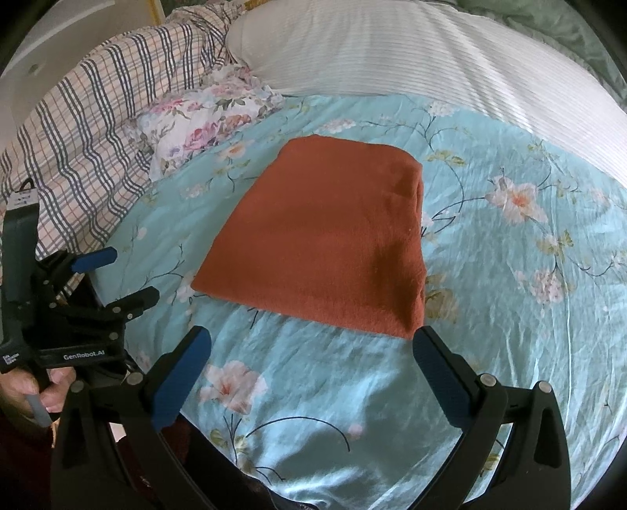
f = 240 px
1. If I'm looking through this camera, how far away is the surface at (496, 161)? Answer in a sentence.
The surface at (496, 161) lies at roughly 29.4 cm from the camera.
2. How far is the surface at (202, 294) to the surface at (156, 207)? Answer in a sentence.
The surface at (156, 207) lies at a distance from the surface at (202, 294) of about 30.2 cm.
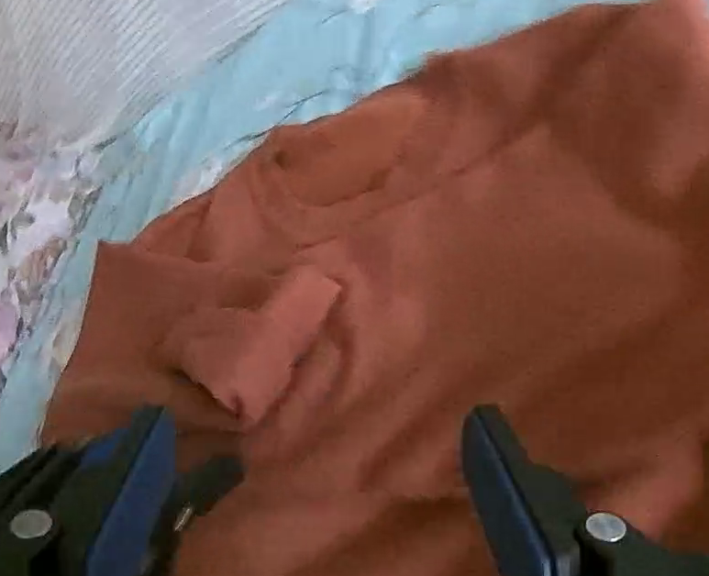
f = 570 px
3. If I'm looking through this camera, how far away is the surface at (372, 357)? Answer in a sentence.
The surface at (372, 357) lies at roughly 24.9 cm from the camera.
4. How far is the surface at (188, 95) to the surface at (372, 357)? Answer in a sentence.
The surface at (372, 357) lies at a distance from the surface at (188, 95) of about 38.7 cm.
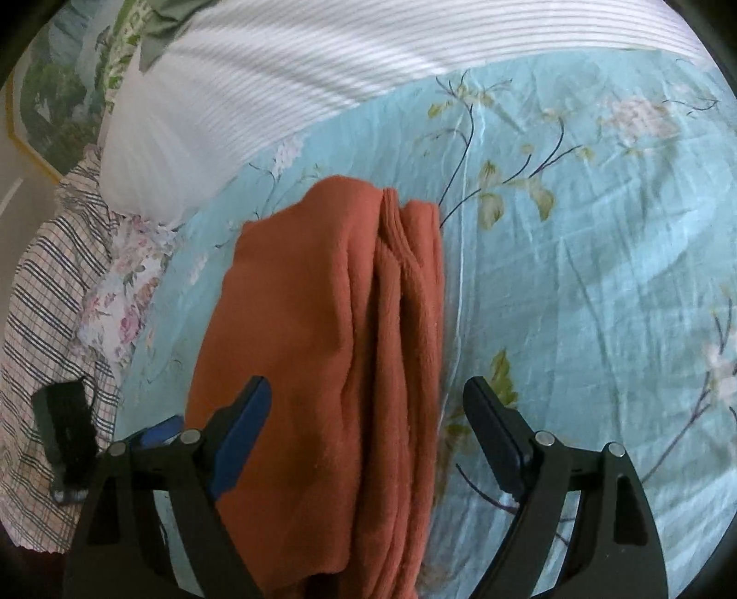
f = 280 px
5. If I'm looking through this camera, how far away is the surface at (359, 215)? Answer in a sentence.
The surface at (359, 215) lies at roughly 15.4 cm from the camera.
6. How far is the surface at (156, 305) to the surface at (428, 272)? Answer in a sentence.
The surface at (428, 272) lies at a distance from the surface at (156, 305) of about 63.8 cm.
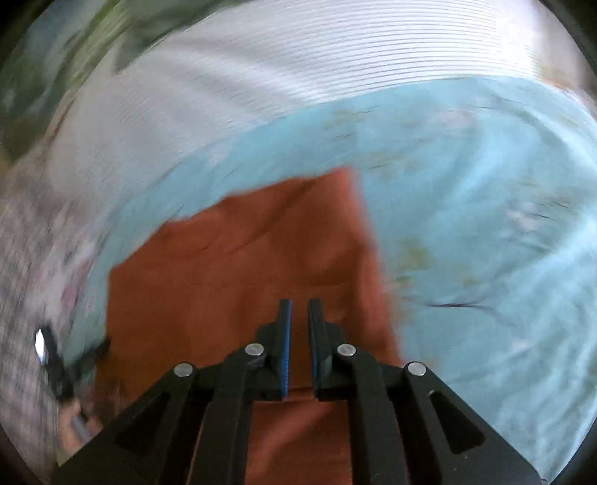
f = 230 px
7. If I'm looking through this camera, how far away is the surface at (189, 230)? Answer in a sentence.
The surface at (189, 230) lies at roughly 31.1 cm from the camera.
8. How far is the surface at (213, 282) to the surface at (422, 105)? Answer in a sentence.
The surface at (422, 105) lies at a distance from the surface at (213, 282) of about 37.6 cm.
